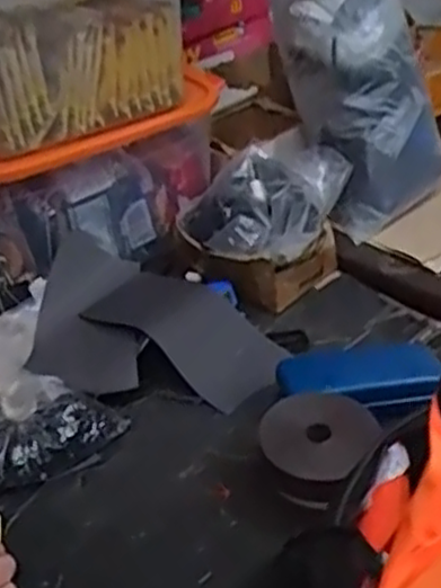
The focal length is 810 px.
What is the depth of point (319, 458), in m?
0.647
